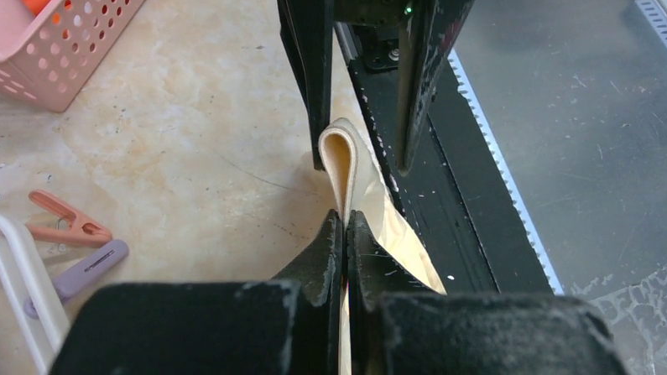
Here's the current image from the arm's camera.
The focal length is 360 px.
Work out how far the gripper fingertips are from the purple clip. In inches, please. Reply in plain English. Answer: The purple clip is 7.7in away.
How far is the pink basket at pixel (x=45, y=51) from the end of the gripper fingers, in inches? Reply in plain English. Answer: The pink basket is 10.4in away.
